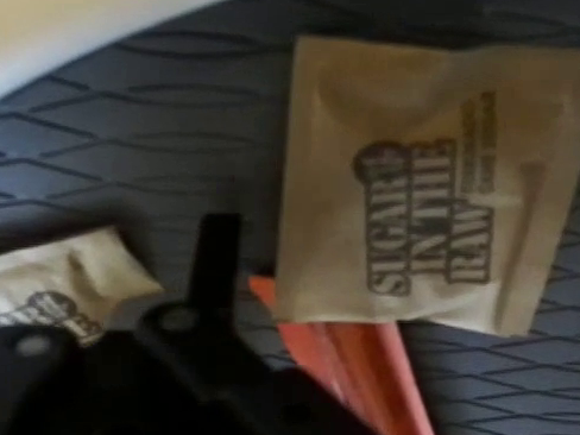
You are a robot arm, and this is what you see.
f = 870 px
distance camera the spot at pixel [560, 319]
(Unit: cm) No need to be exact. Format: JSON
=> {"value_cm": 18}
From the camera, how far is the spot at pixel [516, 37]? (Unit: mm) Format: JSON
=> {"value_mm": 132}
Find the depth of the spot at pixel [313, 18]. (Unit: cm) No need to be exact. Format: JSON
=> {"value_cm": 13}
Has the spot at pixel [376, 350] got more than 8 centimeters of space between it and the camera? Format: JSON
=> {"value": true}
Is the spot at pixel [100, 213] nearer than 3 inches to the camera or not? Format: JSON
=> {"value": false}
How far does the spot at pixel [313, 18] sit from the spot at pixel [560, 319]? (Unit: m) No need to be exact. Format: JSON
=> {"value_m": 0.09}
